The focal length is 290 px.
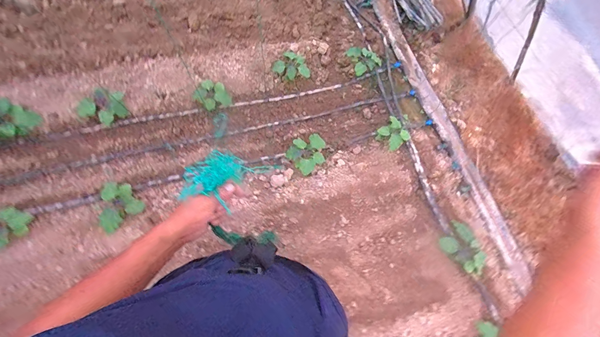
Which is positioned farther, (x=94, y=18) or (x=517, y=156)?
(x=94, y=18)

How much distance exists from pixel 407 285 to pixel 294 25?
5.711 ft

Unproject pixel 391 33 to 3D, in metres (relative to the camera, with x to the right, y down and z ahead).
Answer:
(0.625, -0.925, 1.965)

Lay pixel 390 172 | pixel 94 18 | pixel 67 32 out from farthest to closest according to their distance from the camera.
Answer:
1. pixel 67 32
2. pixel 94 18
3. pixel 390 172

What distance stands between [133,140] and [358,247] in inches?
57.48

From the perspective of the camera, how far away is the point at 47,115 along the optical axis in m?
1.838

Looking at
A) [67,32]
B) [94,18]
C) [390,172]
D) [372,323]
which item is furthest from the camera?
[67,32]

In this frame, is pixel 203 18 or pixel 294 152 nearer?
pixel 294 152

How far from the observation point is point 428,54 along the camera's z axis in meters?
1.957

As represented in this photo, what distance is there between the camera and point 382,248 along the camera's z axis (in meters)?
1.525

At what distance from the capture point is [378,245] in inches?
60.21

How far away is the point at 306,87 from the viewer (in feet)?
6.070

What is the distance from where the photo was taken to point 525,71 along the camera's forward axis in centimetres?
193.2

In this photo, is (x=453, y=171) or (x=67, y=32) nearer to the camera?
(x=453, y=171)

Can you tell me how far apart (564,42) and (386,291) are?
1.873 m

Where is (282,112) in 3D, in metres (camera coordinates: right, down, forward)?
(-0.110, -0.345, 1.776)

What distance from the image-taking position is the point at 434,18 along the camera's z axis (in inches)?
76.06

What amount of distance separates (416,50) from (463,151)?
2.545 ft

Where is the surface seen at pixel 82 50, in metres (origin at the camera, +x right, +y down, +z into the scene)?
(-1.334, -0.726, 1.765)

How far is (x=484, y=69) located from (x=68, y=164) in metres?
2.576

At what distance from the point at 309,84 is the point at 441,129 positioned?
86.1 cm

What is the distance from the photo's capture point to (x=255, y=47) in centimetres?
182.9

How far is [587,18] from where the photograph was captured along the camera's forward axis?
1697mm
